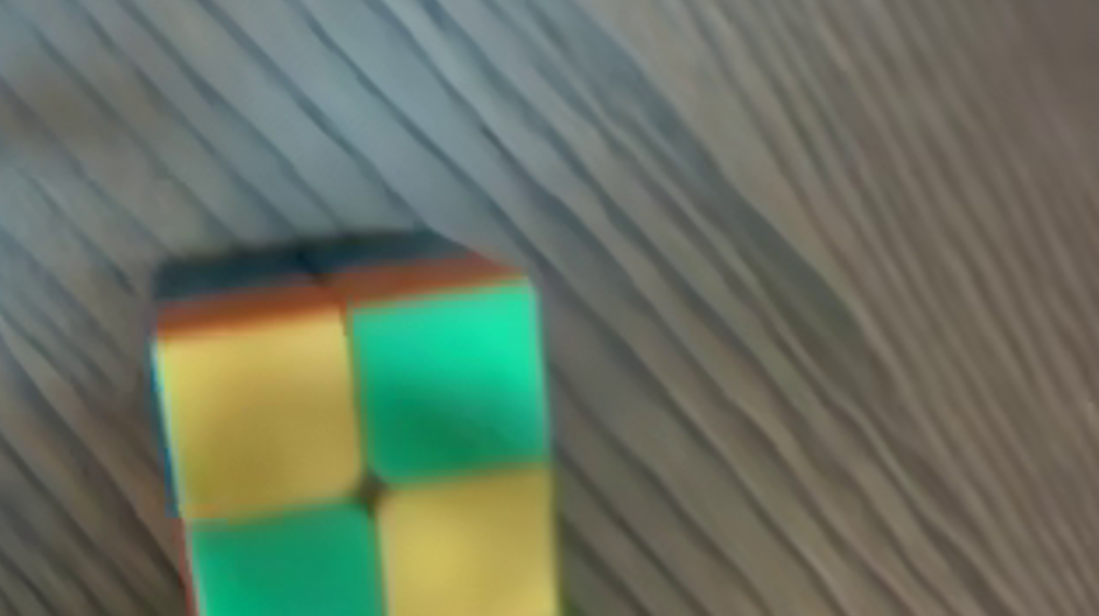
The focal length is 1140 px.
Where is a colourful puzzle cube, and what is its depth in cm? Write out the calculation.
Position in the image: (344, 348)
Endpoints: (173, 485), (546, 424)
Apparent span = √((546 - 173)² + (485 - 424)²) = 378 px
Real span ≈ 4.9 cm
Distance from the camera = focal length × real span / apparent span = 1140 × 4.9 / 378 = 14.8 cm
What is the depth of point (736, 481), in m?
0.216
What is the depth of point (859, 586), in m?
0.228
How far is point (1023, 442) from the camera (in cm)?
22.9
